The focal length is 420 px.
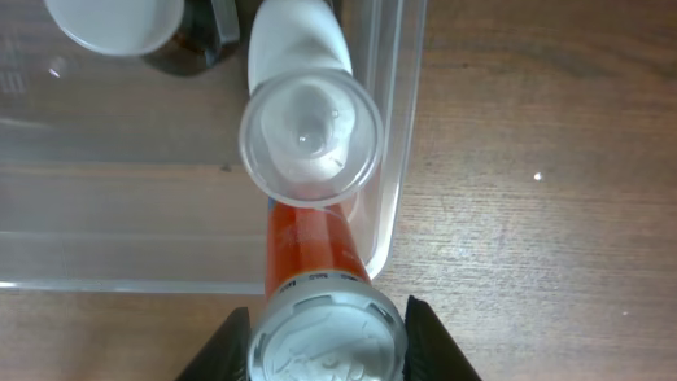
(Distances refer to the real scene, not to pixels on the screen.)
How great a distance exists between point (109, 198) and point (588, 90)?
0.914ft

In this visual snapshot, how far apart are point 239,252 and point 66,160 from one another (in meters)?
0.114

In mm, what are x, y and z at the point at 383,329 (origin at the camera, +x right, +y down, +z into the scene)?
(9, 27, 84)

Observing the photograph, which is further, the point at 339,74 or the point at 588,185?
the point at 588,185

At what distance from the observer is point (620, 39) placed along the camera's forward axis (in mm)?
227

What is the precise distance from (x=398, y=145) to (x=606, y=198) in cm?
13.5

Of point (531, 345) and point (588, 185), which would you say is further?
point (531, 345)

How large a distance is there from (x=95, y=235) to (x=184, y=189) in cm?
6.7

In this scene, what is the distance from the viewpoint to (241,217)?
0.828ft

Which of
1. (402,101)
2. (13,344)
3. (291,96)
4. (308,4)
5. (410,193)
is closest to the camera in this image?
(291,96)

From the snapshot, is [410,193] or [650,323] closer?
[410,193]

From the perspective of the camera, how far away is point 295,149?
8.6cm

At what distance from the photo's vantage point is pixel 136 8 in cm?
9.5

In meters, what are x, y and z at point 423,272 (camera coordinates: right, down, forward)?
(0.055, 0.053, 0.281)

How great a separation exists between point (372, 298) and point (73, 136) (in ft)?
0.701

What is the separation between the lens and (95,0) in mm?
94

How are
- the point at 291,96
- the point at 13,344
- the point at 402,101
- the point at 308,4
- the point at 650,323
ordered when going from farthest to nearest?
the point at 650,323 > the point at 13,344 > the point at 402,101 > the point at 308,4 > the point at 291,96

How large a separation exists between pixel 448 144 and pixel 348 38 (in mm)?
83

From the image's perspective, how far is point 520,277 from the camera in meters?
0.289

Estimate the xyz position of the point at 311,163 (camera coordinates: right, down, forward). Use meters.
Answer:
(-0.006, -0.006, 0.087)

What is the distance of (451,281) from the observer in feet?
0.937

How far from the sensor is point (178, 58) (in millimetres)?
137

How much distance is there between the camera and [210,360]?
6.7 cm
